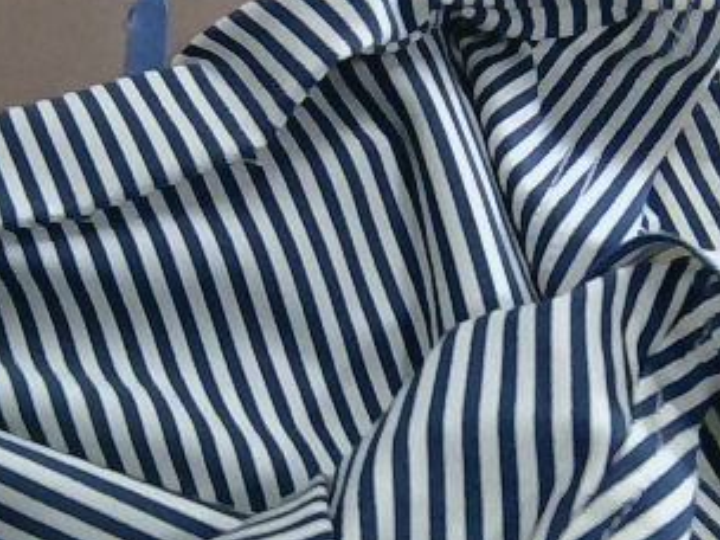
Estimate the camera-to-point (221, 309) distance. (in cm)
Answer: 22.5 cm
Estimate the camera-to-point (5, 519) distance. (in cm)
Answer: 19.3 cm
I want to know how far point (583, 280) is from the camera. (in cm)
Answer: 21.9 cm
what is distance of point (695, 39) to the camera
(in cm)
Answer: 25.2 cm
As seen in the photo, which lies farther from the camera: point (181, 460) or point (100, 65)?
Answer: point (100, 65)
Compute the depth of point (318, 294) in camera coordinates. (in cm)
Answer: 22.9 cm
